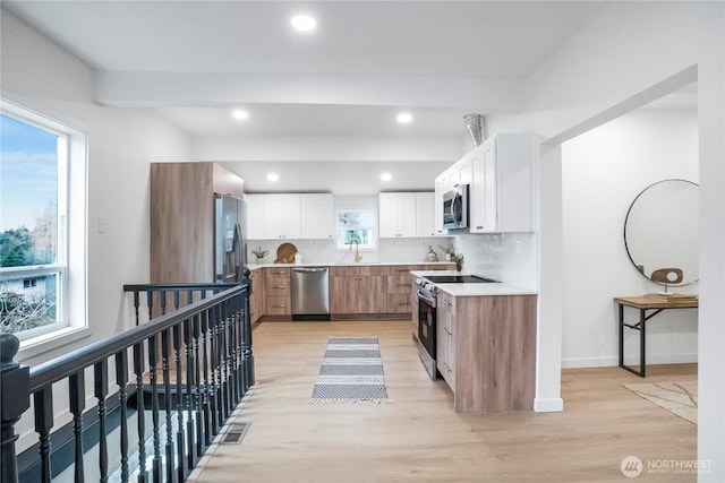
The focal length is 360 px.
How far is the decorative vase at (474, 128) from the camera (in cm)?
377.5
